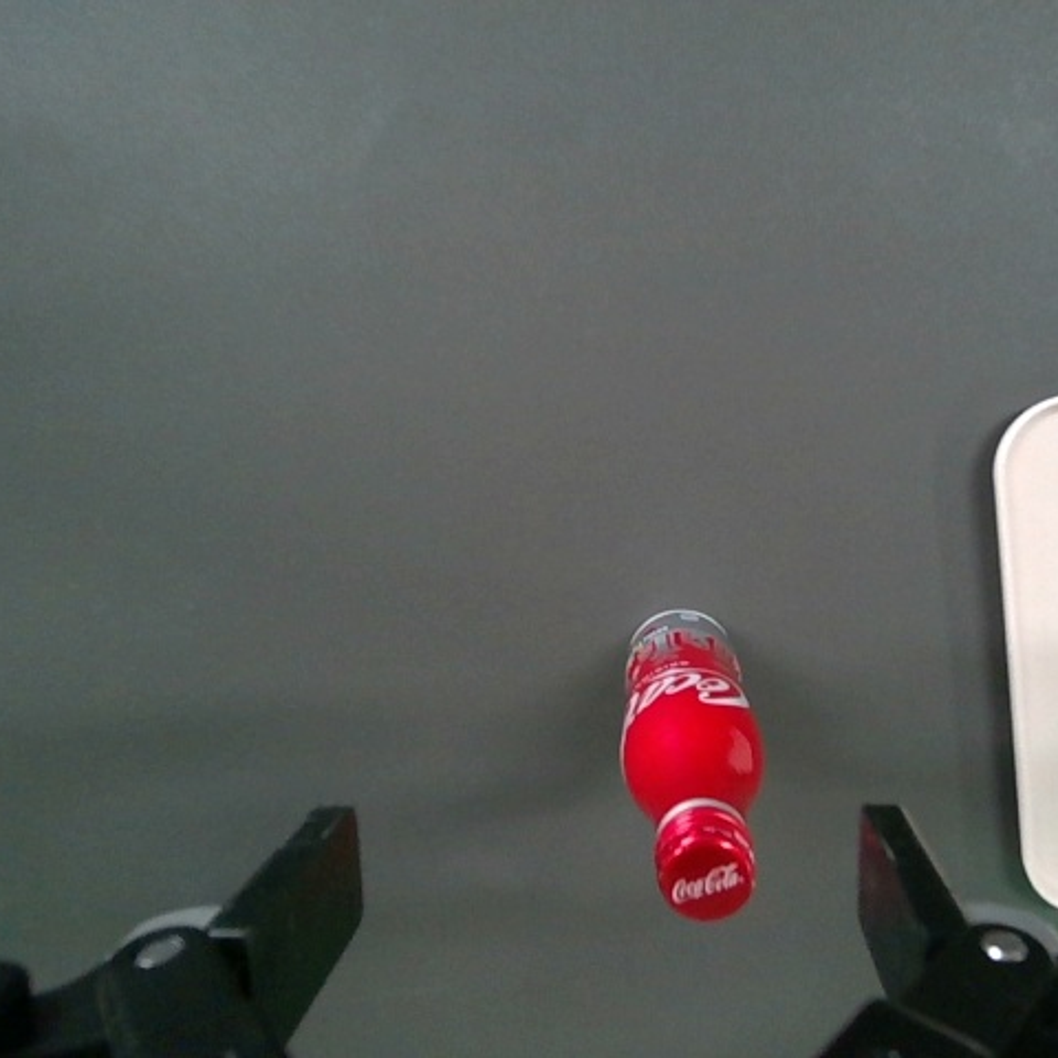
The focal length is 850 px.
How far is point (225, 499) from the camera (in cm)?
38.5
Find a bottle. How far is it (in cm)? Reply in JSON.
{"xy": [691, 748], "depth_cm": 26.6}
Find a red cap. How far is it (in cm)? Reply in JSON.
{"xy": [704, 860], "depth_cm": 22.4}
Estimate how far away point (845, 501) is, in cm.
39.7
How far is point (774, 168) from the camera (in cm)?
37.0
